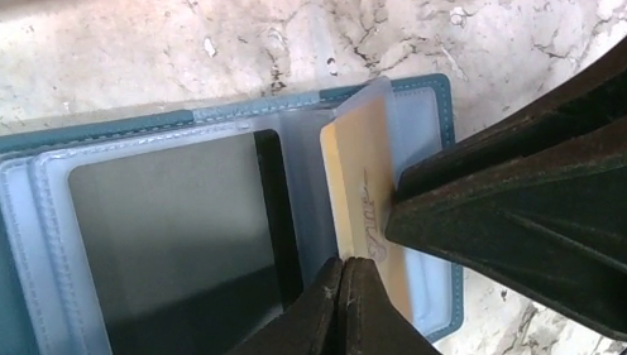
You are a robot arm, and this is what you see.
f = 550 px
Please report the distance between the lens and the spot at [168, 76].
(A) 9.0cm (B) 14.7cm
(B)

The spot at [192, 322] — depth?
(A) 14.7cm (B) 9.7cm (C) 33.7cm (D) 22.2cm
(A)

Depth to the spot at [34, 234], please.
(A) 12.6cm (B) 6.4cm
(A)

which of the spot at [501, 49] and the spot at [224, 340] does the camera see from farther away
(A) the spot at [224, 340] (B) the spot at [501, 49]
(B)

